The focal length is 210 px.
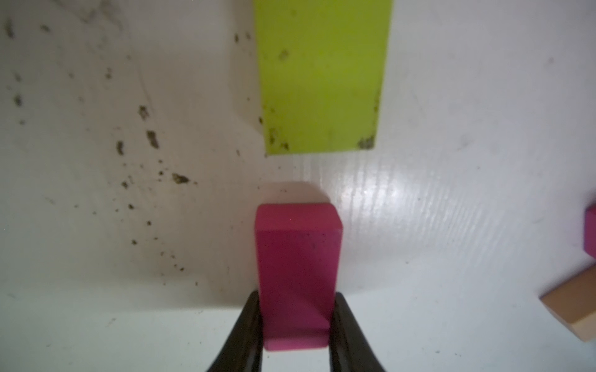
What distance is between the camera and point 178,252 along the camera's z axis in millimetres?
81

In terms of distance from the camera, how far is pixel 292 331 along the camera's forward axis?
0.08 m

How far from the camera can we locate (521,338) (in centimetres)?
12.6

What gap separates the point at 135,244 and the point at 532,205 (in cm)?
15.7

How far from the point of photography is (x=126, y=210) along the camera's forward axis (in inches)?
2.84

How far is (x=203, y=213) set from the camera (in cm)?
7.5

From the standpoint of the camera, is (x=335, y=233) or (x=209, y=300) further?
(x=209, y=300)

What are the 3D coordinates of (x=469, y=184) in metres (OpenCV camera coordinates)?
(0.064, 0.000, 0.077)

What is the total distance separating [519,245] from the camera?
9.3 centimetres

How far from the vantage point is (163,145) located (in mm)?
64

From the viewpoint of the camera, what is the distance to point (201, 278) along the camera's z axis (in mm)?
88

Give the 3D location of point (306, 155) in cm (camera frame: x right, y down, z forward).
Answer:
(0.3, -0.9, 6.9)

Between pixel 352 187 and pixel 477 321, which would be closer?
pixel 352 187

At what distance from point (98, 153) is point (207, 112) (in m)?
0.04

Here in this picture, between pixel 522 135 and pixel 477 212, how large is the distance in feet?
0.10

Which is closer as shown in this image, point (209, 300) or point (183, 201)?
point (183, 201)

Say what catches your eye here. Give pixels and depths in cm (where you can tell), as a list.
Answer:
- magenta block (298, 258): 6.8 cm
- lime green block (322, 74)

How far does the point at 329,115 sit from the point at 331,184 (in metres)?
0.03
